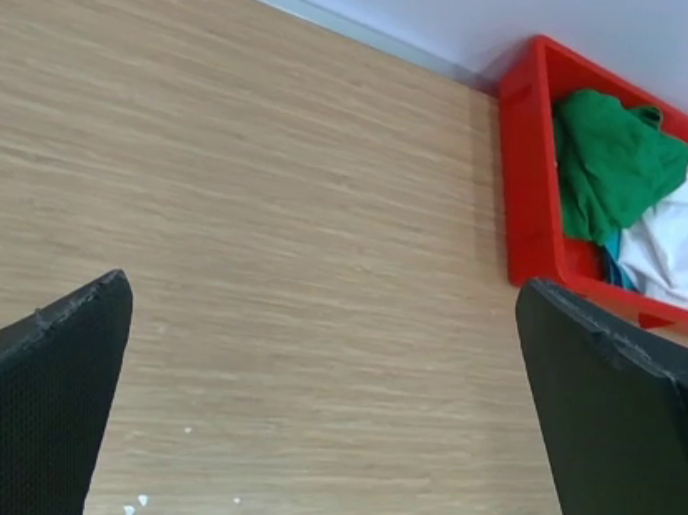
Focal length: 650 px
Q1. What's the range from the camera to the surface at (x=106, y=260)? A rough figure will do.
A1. 46 cm

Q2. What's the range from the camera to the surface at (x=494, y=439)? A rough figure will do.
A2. 61 cm

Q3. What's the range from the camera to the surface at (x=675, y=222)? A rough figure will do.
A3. 73 cm

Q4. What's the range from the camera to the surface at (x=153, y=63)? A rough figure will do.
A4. 52 cm

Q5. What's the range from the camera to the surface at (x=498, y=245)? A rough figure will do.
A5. 68 cm

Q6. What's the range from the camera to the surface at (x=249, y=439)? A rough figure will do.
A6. 48 cm

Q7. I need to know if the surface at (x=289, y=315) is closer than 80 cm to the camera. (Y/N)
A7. Y

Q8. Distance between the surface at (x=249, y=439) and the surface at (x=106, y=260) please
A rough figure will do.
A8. 16 cm

